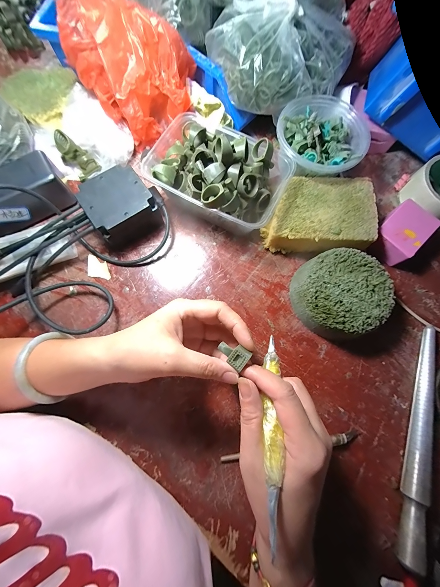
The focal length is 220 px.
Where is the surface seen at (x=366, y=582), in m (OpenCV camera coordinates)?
(0.150, 0.295, 0.226)

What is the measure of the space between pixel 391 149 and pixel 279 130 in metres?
0.217

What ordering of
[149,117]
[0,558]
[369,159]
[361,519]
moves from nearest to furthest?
[0,558]
[361,519]
[149,117]
[369,159]

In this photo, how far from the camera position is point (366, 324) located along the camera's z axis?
24.3 cm

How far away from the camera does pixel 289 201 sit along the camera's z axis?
28.1cm

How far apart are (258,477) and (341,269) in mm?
220

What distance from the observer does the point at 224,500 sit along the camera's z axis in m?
0.238

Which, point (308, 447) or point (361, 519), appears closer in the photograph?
point (308, 447)

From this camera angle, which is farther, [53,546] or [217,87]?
[217,87]

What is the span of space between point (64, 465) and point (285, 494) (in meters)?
0.166

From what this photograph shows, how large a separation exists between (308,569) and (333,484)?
10.3cm

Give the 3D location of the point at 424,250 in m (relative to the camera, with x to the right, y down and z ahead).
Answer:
(0.286, -0.060, 0.310)

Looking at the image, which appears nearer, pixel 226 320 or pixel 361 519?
pixel 226 320

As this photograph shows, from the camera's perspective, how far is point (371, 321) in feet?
0.797

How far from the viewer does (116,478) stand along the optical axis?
7.31 inches

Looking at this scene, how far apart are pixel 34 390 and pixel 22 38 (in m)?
0.575

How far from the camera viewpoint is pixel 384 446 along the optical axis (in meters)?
0.252

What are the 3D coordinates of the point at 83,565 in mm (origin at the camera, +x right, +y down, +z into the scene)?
(-89, 178, 145)

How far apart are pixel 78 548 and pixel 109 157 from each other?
0.406 metres

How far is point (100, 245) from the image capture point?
306 millimetres

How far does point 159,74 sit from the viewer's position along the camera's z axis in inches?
10.44

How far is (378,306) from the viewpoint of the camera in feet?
0.809

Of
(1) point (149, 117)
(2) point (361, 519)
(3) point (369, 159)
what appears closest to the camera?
(2) point (361, 519)
